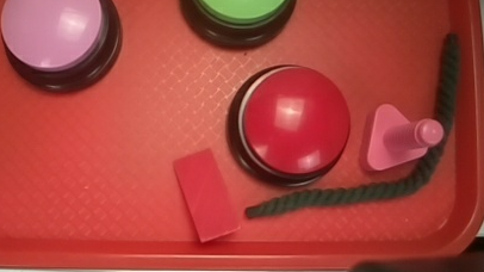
Operator: Which of the red-domed button at column 295, row 119 or the pink bolt at column 402, row 137 could be slid right, as the camera sees it, without getting any closer to the other?
Options: the red-domed button | the pink bolt
Robot: the pink bolt
Operator: Which half of the photo could you skip when looking for the part of the red tray at column 72, row 215, right or left?
Options: right | left
Robot: right
Operator: Would a line sliding down from the top of the photo reach the red-domed button at column 295, row 119 before the pink-domed button at column 54, row 18?
Options: no | yes
Robot: no
Operator: Sweeping your gaze from the left side of the picture, which of the pink-domed button at column 54, row 18 or the pink bolt at column 402, row 137 would you notice earlier?
Options: the pink bolt | the pink-domed button
Robot: the pink-domed button
Operator: After a horizontal flip of the image, would the red wedge block at column 205, row 195 sit on the right side of the red-domed button at column 295, row 119?
Options: yes | no
Robot: yes
Operator: To put a marker next to the pink-domed button at column 54, row 18 on the side farthest from the red wedge block at column 205, row 195, should it go on the left or right of the pink-domed button at column 54, row 18 in the photo?
Options: left | right
Robot: left
